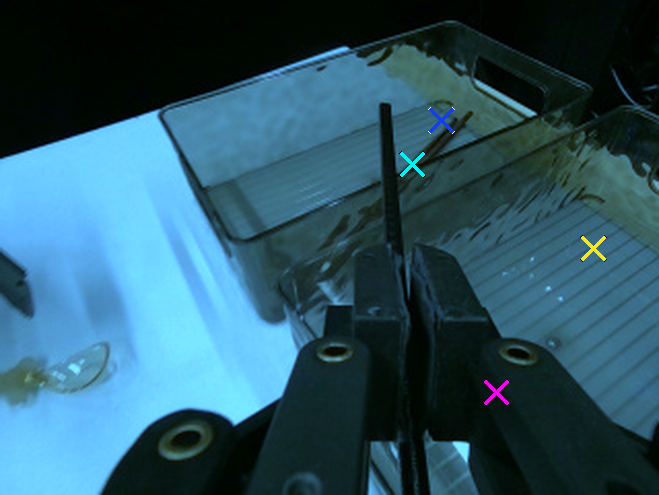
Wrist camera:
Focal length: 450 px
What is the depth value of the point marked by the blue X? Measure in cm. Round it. From the viewpoint of this photo, the point marked by the blue X is 41 centimetres away.
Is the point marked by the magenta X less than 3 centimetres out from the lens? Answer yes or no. No
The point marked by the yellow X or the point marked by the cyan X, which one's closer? Of the point marked by the yellow X and the point marked by the cyan X, the one nearer the lens is the point marked by the yellow X.
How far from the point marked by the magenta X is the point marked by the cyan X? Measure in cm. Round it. Taking depth into account, the point marked by the cyan X and the point marked by the magenta X are 32 centimetres apart.
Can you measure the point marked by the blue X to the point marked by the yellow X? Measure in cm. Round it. The direct distance between the point marked by the blue X and the point marked by the yellow X works out to 18 centimetres.
